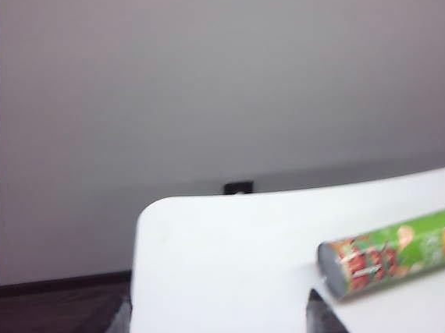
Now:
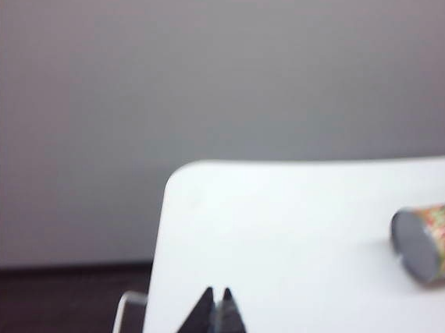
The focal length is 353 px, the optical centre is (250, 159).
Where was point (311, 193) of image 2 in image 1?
[260, 224]
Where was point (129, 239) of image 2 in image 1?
[101, 249]
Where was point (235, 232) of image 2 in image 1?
[198, 263]
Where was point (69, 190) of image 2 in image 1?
[42, 208]
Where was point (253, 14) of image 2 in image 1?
[211, 53]
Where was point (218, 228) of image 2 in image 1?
[184, 261]
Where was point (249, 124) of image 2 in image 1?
[211, 144]
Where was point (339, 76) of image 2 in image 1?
[290, 102]
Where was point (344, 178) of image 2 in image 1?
[287, 208]
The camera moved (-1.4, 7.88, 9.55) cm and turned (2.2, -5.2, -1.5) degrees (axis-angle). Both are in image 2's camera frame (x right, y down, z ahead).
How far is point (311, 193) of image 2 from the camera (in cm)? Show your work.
Same point in image 1: (260, 224)
Lens distortion: small
Corrected for the turn = (260, 224) rotated by (-2.2, 5.2, 1.5) degrees = (291, 239)
Shift in y = 239 - 193 = 46 px
Pixels from centre = 239 - 159 = 80 px
Depth = (focal length × move down - pixels from centre × move ahead) / shift = (353 × 7.88 - 80 × 9.55) / 46 = (2781.64 - 764) / 46 = 2017.64 / 46 = 43.9 cm
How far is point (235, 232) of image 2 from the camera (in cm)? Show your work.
Same point in image 1: (198, 263)
Lens distortion: small
Corrected for the turn = (198, 263) rotated by (-2.2, 5.2, 1.5) degrees = (227, 276)
Shift in y = 276 - 232 = 44 px
Pixels from centre = 276 - 159 = 117 px
Depth = (focal length × move down - pixels from centre × move ahead) / shift = (353 × 7.88 - 117 × 9.55) / 44 = (2781.64 - 1117.35) / 44 = 1664.29 / 44 = 37.8 cm
